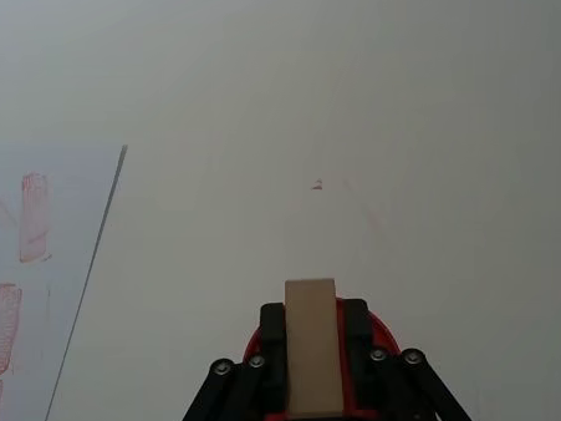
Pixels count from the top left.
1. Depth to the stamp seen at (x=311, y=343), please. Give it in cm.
I'd estimate 15.9 cm.
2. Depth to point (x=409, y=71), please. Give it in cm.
I'd estimate 28.0 cm.
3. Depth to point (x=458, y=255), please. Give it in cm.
I'd estimate 22.3 cm.
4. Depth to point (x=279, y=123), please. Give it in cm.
I'd estimate 26.8 cm.
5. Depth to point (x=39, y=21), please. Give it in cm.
I'd estimate 32.0 cm.
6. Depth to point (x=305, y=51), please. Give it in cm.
I'd estimate 29.3 cm.
